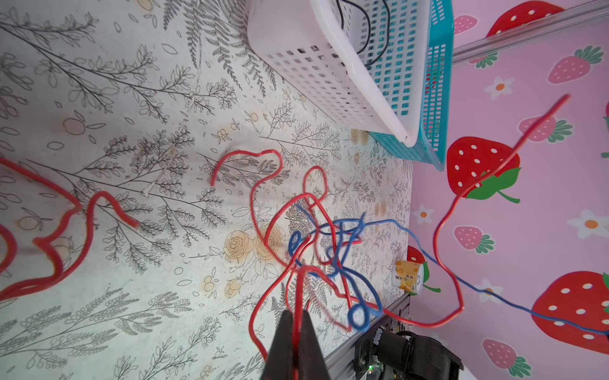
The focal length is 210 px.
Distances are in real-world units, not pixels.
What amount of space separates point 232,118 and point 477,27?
31.28 inches

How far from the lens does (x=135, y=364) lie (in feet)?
0.501

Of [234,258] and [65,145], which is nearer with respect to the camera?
[65,145]

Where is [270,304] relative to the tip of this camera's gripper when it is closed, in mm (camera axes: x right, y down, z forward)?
(-28, 63, 154)

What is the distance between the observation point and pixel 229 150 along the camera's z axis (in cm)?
20.0

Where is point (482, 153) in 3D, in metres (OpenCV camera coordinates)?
(0.553, -0.129, 0.630)

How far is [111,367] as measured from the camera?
142 millimetres

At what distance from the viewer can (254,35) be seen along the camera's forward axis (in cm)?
18.6

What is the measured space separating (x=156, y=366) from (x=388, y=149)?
0.508 metres

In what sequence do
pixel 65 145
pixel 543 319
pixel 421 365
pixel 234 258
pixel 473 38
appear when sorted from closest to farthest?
pixel 65 145, pixel 234 258, pixel 421 365, pixel 543 319, pixel 473 38

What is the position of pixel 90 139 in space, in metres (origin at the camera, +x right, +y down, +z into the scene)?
(-0.125, -0.035, 0.130)

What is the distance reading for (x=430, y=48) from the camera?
0.535m

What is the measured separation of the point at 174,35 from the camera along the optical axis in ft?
0.529

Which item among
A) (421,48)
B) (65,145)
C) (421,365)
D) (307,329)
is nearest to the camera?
(307,329)

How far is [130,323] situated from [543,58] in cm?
98.0

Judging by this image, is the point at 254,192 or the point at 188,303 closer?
the point at 188,303

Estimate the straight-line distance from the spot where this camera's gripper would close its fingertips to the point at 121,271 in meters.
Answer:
0.128

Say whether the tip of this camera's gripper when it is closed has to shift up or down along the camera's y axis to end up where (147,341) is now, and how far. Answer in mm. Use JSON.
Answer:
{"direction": "down", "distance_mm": 48}

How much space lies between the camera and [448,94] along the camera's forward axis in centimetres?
50.5

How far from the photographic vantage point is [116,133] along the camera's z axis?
139 millimetres

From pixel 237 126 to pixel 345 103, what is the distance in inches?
4.74

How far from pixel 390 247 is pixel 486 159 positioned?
0.391m

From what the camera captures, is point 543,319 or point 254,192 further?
point 543,319

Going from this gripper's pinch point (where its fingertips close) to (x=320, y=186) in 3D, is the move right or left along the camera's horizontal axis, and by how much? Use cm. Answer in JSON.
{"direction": "right", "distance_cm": 3.6}

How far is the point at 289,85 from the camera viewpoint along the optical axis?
0.254 meters

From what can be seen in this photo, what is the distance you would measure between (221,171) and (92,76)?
9.8cm

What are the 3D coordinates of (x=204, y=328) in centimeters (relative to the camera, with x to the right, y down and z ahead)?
(-8.1, 10.7, 19.0)
